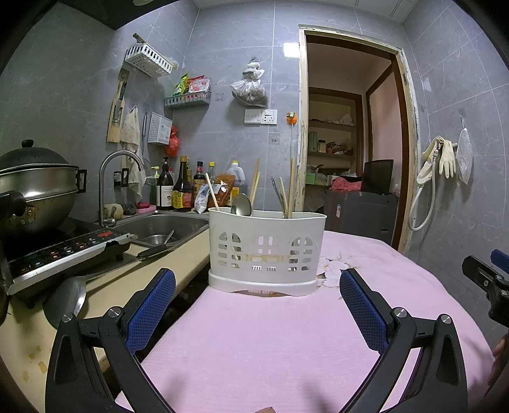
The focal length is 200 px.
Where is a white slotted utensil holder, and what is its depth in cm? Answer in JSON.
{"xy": [266, 251], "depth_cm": 28.1}
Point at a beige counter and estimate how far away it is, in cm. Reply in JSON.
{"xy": [105, 286], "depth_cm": 23.4}
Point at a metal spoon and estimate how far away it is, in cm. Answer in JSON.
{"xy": [242, 205], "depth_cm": 32.6}
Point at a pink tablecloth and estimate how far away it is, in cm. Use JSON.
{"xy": [270, 343], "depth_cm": 18.6}
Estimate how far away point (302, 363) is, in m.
0.153
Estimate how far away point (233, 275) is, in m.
0.295
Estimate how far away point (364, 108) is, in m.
1.831
